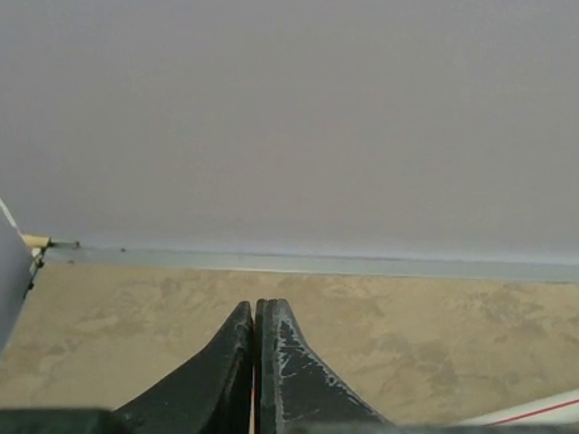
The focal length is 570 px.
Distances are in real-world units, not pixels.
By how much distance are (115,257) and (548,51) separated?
0.478 metres

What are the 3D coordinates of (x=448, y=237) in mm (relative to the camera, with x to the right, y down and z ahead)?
(166, 21, 589)

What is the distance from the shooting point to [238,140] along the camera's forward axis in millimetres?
510

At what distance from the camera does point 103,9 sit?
1.379 ft

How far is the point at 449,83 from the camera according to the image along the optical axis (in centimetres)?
44.1

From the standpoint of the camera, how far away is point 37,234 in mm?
655

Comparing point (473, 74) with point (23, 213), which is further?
point (23, 213)

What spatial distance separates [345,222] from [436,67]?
0.669 ft

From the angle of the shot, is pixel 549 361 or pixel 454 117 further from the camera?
pixel 549 361

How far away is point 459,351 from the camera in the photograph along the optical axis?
1.753 feet

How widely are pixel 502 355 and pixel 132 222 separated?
404mm

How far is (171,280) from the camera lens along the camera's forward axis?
0.610 m

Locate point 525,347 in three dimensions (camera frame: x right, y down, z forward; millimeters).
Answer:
(225, 124, 533)

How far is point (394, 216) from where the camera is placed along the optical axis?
0.570m

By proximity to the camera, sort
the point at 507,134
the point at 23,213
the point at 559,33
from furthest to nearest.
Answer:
the point at 23,213 → the point at 507,134 → the point at 559,33

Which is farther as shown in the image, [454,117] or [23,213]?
[23,213]

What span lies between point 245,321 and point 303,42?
339mm

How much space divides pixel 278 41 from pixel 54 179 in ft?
0.953

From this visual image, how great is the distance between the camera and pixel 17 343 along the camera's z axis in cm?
57.1

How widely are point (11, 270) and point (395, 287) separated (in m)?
0.422

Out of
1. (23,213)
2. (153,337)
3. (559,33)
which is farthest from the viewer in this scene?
(23,213)

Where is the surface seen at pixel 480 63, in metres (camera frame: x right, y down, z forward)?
(0.145, -0.116, 0.425)

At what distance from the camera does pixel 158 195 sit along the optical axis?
1.903ft
